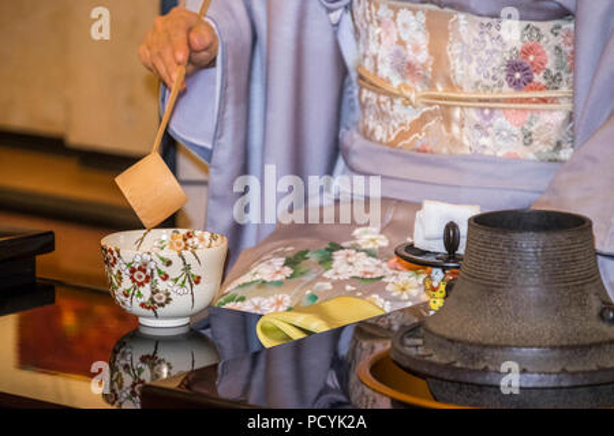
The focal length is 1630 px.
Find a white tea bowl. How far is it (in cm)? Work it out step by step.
Pixel: (164, 273)
Endpoints: (107, 274), (223, 270)
Apparent size = sqrt((223 - 107)**2 + (274 - 270)**2) = 116 px
Actual size ~ 11.7 cm
Depth = focal length * actual size / apparent size = 1630 * 11.7 / 116 = 164.4 cm
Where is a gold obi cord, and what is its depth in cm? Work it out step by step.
Pixel: (467, 98)
Endpoints: (360, 85), (571, 104)
Apparent size = sqrt((571 - 360)**2 + (104 - 85)**2) = 212 px
Actual size ~ 28.5 cm
Depth = focal length * actual size / apparent size = 1630 * 28.5 / 212 = 219.1 cm
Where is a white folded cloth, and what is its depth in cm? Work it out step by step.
Pixel: (438, 222)
Endpoints: (414, 237), (478, 206)
Apparent size = sqrt((478 - 414)**2 + (237 - 206)**2) = 71 px
Actual size ~ 7.4 cm
Depth = focal length * actual size / apparent size = 1630 * 7.4 / 71 = 169.9 cm
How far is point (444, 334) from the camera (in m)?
1.38
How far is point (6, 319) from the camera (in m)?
1.71
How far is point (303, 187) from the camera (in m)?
2.49
